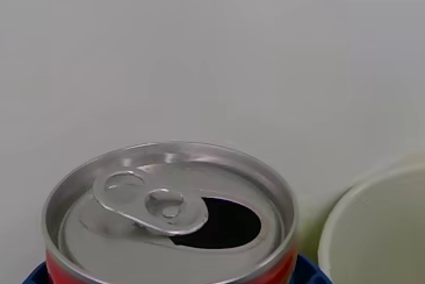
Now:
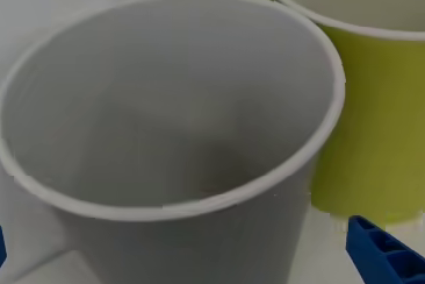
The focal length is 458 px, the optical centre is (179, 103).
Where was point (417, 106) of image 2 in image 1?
out of view
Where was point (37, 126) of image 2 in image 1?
out of view
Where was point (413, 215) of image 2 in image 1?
out of view
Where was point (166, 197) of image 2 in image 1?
out of view
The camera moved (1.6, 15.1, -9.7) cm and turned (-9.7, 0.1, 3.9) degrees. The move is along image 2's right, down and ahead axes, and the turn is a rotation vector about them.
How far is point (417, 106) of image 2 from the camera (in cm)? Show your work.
Match in image 1: out of view, so can't triangulate
Depth ≈ 32.1 cm
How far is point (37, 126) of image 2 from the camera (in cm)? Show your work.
Match in image 1: out of view, so can't triangulate
Depth ≈ 31.3 cm
